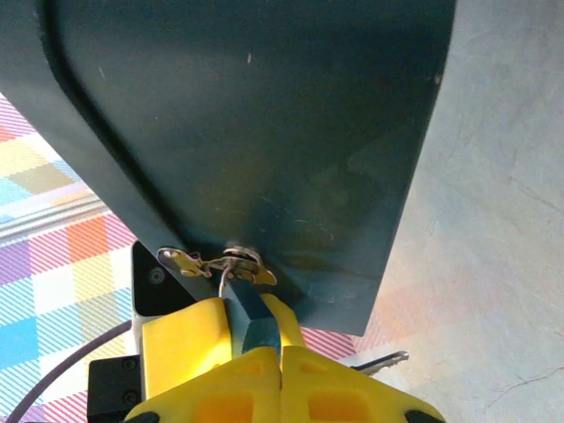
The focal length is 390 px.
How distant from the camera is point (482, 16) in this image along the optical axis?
4.91 inches

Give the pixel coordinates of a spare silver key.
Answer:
(382, 359)

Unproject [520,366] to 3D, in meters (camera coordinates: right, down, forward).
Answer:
(0.101, 0.066, 0.165)

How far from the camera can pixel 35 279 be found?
822 mm

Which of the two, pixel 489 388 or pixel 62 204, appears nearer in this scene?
pixel 489 388

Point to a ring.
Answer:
(221, 266)

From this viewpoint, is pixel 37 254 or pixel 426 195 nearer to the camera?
pixel 426 195

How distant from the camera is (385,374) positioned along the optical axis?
0.46m

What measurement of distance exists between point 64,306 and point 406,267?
0.77 m

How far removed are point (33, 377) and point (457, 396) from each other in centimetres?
81.4

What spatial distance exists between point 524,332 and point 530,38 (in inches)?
4.32

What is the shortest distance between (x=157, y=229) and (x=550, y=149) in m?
0.12

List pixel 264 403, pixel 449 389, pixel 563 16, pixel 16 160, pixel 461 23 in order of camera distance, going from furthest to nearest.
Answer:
pixel 16 160 > pixel 449 389 > pixel 461 23 > pixel 563 16 > pixel 264 403

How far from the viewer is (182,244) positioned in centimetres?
12.0

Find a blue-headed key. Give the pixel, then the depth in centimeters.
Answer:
[259, 313], 11.0 centimeters

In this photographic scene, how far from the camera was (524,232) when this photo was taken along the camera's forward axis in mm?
137

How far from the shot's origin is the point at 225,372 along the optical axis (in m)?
0.08

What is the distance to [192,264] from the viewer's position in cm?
12.9

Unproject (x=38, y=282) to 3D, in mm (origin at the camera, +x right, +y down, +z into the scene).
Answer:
(-521, 153, 819)

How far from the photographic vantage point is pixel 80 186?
817 mm
